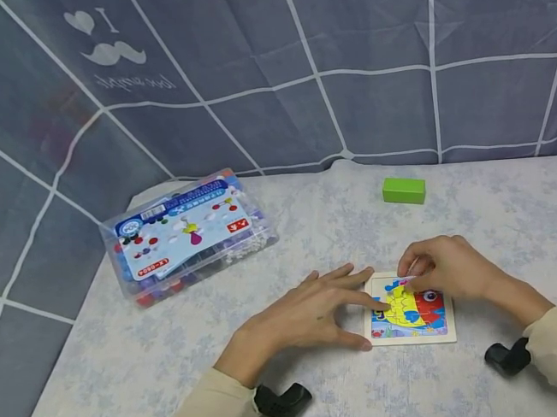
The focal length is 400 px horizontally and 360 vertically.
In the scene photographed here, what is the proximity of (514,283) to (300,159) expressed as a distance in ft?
1.421

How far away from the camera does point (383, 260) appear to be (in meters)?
0.528

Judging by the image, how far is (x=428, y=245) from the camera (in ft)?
1.422

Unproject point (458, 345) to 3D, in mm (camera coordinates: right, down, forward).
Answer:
(202, 176, 421)

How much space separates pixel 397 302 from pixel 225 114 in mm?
382

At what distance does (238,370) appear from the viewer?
392 mm

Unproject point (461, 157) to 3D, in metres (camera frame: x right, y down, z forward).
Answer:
(0.289, -0.095, 0.611)

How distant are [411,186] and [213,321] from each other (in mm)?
341

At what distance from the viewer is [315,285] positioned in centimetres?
45.9

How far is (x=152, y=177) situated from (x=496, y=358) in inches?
24.88

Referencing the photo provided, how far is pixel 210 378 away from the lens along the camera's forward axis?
399 millimetres

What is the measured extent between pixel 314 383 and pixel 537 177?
453 millimetres

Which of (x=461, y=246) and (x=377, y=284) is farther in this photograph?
(x=377, y=284)

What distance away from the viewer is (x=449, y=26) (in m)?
0.452

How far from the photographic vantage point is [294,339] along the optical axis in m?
0.415

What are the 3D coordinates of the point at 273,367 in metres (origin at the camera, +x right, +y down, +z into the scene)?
(-0.007, 0.206, 0.472)

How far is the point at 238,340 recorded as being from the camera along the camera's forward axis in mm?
414

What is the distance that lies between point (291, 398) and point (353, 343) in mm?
91

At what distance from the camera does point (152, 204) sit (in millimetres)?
678

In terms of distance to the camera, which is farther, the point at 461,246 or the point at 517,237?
the point at 517,237
